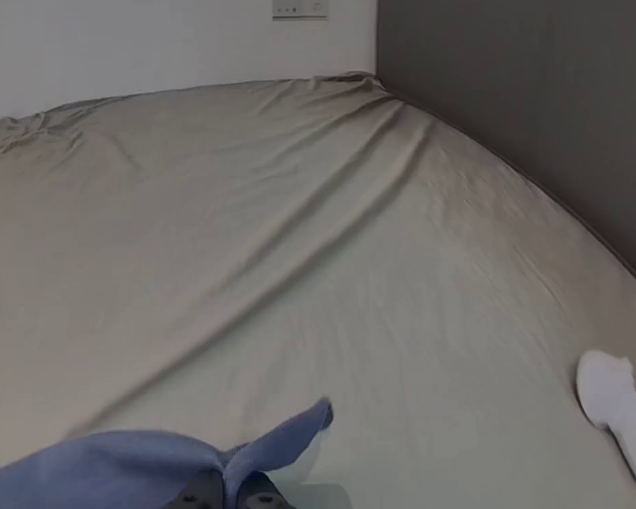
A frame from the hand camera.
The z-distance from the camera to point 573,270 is 18 in.
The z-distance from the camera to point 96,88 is 41 in.
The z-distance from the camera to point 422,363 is 13 in.
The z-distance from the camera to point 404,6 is 37 in.
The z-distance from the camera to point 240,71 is 46 in.
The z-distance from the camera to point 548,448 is 10 in.
